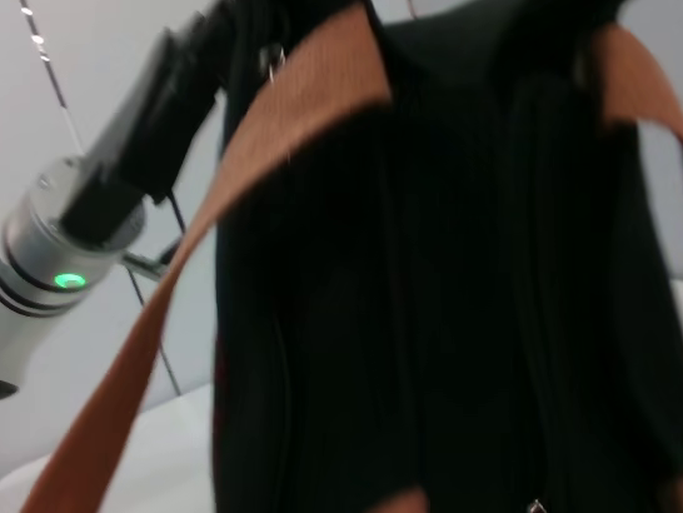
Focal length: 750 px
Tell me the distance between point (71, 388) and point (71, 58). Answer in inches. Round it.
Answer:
13 in
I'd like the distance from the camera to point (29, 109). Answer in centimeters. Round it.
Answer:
75 cm
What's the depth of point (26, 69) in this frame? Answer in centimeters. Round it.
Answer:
75 cm
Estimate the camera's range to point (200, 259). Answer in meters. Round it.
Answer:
0.83 m
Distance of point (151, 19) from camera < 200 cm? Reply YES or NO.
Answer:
YES
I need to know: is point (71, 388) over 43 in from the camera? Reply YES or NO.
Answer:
NO
